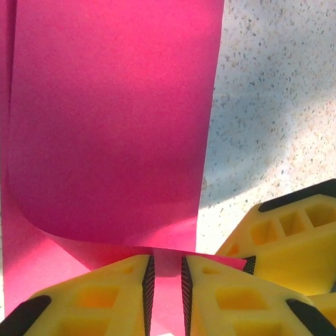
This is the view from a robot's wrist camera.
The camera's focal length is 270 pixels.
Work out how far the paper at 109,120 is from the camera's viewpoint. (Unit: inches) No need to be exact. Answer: ~4 inches
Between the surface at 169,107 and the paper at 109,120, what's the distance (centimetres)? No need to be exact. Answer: ~3 centimetres
